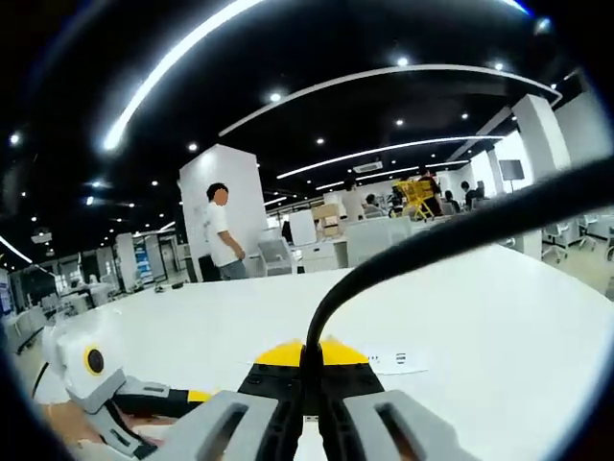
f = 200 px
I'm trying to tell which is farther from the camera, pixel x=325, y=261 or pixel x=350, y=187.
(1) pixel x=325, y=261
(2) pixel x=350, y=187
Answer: (2)
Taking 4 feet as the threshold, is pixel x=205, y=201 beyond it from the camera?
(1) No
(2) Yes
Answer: (2)
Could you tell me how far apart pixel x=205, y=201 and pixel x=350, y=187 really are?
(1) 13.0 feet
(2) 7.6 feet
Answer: (2)
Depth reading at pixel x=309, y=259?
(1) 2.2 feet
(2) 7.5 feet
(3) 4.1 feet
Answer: (2)
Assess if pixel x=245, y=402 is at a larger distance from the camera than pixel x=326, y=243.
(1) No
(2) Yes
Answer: (1)
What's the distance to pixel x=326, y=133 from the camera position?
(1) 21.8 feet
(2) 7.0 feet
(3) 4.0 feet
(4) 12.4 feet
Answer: (4)
